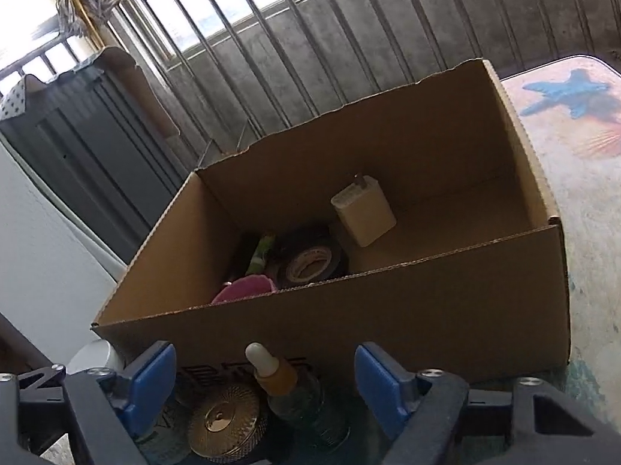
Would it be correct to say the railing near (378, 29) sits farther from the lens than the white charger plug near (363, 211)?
yes
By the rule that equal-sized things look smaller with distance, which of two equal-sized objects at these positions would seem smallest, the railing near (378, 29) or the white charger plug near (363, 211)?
the railing
